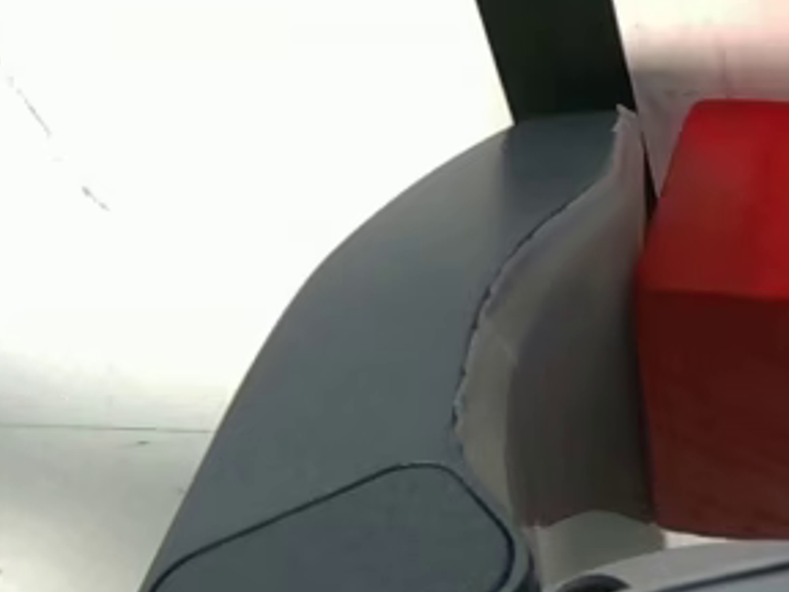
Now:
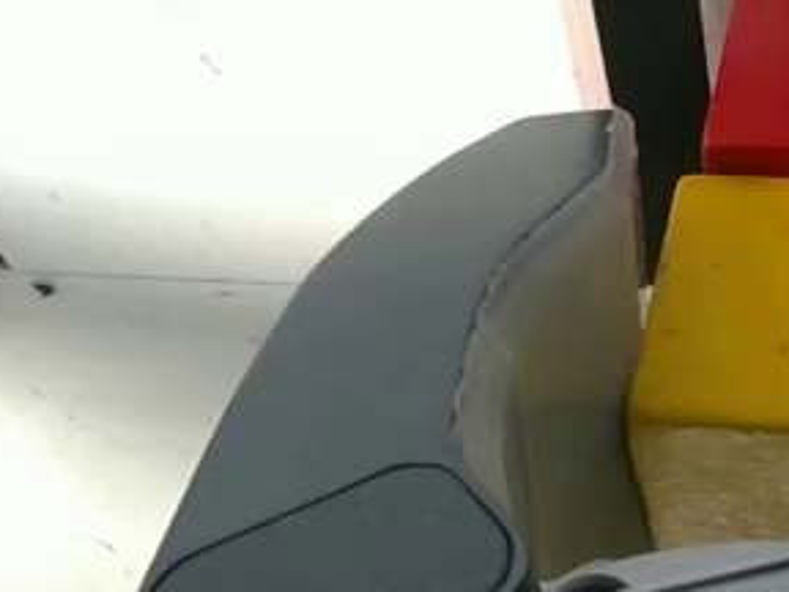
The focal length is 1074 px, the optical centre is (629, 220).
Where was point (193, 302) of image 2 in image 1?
[111, 452]
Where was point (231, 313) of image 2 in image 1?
[153, 463]
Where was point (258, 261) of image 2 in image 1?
[174, 408]
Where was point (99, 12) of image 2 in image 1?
out of view
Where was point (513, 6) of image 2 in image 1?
[422, 124]
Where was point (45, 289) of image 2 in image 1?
out of view
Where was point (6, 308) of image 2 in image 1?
out of view
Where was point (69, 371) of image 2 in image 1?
out of view
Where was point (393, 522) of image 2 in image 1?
on the gripper
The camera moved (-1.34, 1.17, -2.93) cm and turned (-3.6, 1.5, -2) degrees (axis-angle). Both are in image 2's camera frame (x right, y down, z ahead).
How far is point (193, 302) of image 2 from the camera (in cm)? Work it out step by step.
In image 1: (111, 452)
Lens distortion: small
Without the rotation = (111, 452) rotated by (3.6, -1.5, 2) degrees = (75, 366)
Disparity in x = 75 − 193 = -118 px
Pixels from centre = 75 − 629 = -554 px
Depth = (focal length × move right − pixels from centre × move ahead) / disparity = (1074 × (-1.34) − (-554) × (-2.93)) / (-118) = (-1439.16 − 1623.22) / (-118) = -3062.38 / (-118) = 26.0 cm
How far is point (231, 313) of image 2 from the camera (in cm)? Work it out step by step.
In image 1: (153, 463)
Lens distortion: small
Without the rotation = (153, 463) rotated by (3.6, -1.5, 2) degrees = (118, 378)
Disparity in x = 118 − 231 = -113 px
Pixels from centre = 118 − 629 = -511 px
Depth = (focal length × move right − pixels from centre × move ahead) / disparity = (1074 × (-1.34) − (-511) × (-2.93)) / (-113) = (-1439.16 − 1497.23) / (-113) = -2936.39 / (-113) = 26.0 cm
